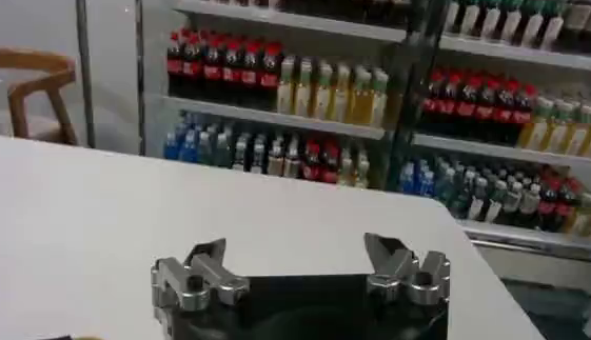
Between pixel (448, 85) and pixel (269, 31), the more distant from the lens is pixel (269, 31).
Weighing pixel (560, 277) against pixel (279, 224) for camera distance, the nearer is pixel (279, 224).
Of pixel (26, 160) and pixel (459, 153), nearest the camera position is pixel (26, 160).
